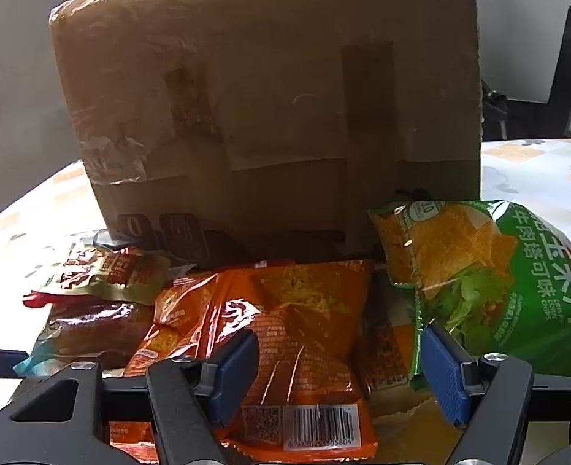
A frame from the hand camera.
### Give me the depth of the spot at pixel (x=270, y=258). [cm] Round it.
33 centimeters

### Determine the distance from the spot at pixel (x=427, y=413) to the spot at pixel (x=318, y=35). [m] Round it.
0.20 meters

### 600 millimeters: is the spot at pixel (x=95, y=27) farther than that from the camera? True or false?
false

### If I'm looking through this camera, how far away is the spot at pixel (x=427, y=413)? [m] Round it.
0.20 meters

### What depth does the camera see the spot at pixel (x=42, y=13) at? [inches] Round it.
39 inches

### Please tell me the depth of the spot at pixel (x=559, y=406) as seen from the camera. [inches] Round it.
3 inches

